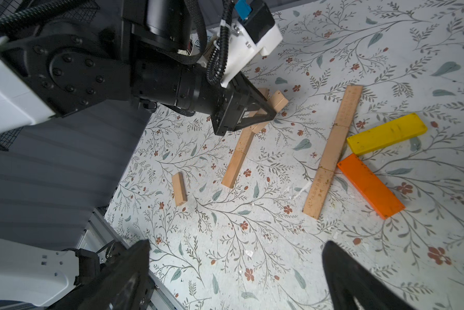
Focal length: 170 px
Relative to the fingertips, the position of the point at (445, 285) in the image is lower.
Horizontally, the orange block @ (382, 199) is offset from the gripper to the right.
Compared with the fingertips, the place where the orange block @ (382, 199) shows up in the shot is higher.
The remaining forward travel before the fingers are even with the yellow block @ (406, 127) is 179 mm.
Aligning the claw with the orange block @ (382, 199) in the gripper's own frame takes 197 mm right and 73 mm down.
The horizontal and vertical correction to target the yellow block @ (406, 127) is 244 mm right and 4 mm up.
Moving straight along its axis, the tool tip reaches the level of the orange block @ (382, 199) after 125 mm.
